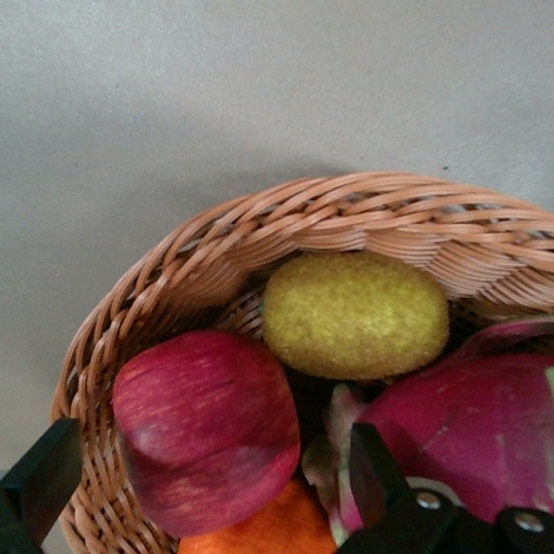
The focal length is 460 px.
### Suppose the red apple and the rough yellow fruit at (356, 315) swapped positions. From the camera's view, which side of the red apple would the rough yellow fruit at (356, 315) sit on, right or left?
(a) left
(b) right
a

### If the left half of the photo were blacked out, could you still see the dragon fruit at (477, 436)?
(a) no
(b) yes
b

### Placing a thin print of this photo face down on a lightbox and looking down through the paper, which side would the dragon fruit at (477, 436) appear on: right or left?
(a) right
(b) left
b

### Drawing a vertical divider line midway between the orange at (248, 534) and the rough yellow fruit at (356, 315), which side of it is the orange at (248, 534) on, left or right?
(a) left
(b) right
a

